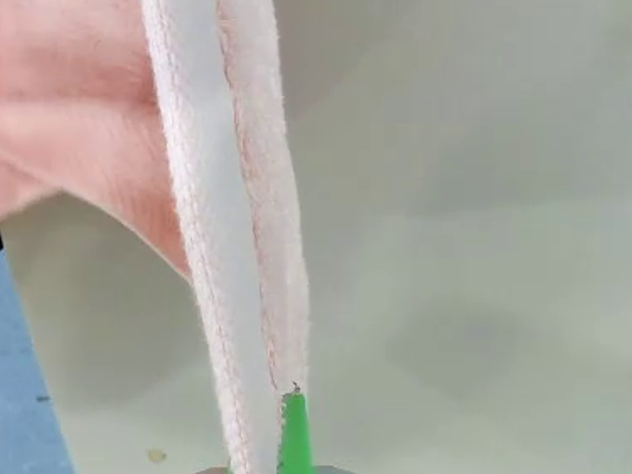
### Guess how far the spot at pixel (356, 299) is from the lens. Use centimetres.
50.3 cm.

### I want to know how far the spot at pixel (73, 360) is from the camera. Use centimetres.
54.6 cm.

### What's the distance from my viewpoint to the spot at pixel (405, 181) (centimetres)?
47.6 cm.

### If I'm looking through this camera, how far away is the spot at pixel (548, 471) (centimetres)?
52.6 cm.

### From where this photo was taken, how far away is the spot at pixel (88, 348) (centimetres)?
54.1 cm.

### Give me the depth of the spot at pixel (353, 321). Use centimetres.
50.8 cm.

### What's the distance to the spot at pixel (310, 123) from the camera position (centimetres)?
47.2 cm.

